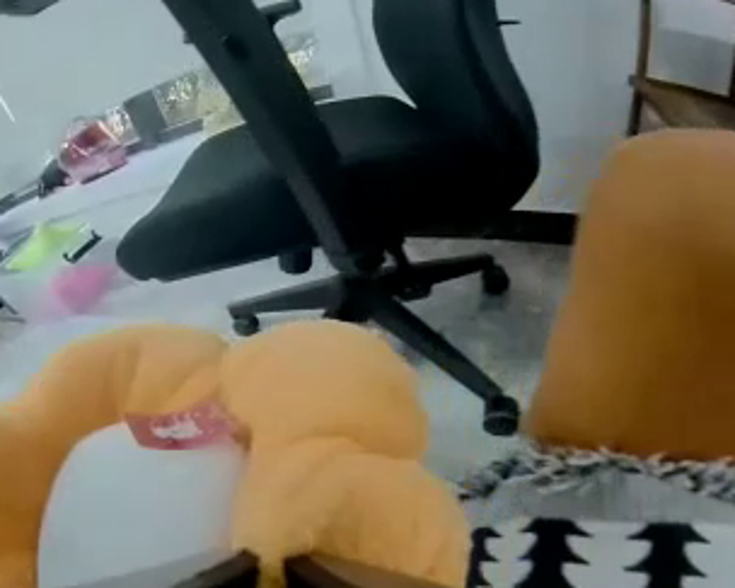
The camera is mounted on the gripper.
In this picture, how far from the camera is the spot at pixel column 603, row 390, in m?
0.171 m
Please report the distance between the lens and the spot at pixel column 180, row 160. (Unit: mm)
1155 mm
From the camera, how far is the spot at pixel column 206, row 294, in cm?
109.0 cm
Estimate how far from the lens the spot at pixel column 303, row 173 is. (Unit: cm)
31.5 cm
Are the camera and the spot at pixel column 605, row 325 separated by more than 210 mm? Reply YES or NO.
NO
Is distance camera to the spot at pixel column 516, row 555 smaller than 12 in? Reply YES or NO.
YES
